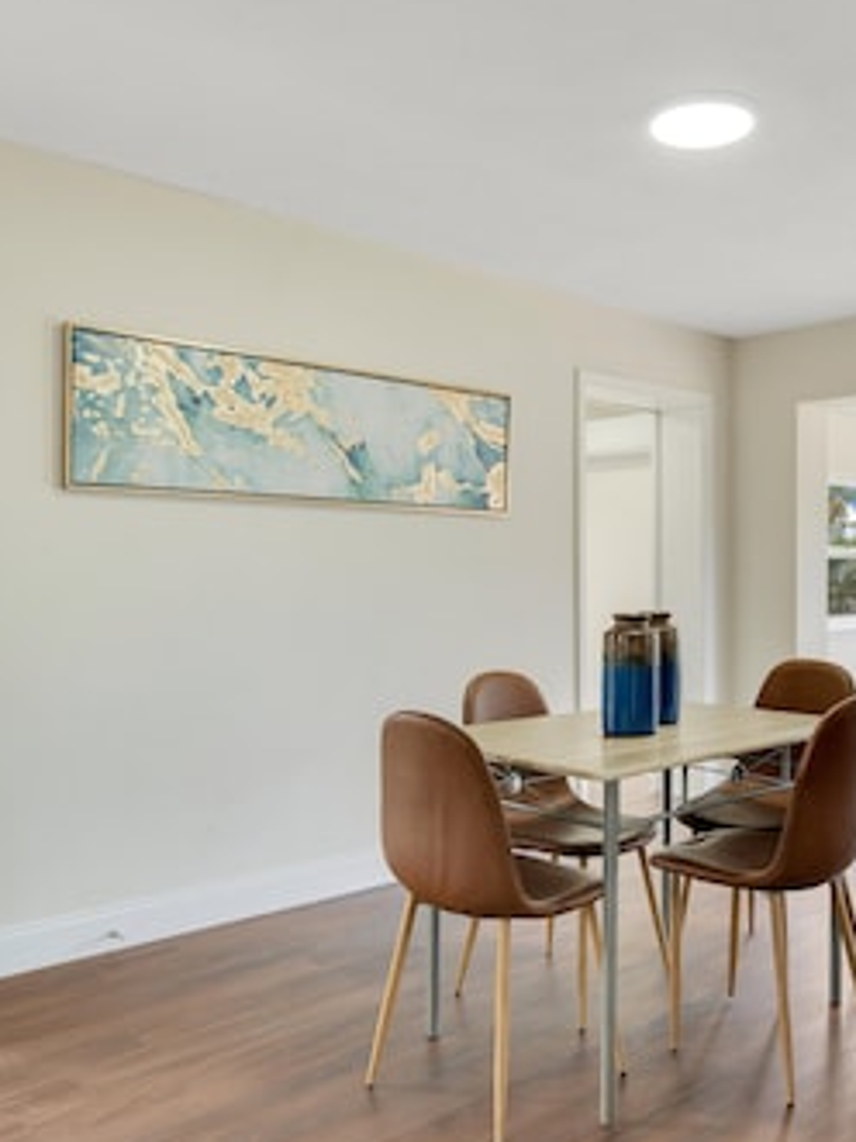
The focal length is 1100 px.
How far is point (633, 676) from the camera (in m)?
2.742
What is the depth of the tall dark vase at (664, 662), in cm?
283.6
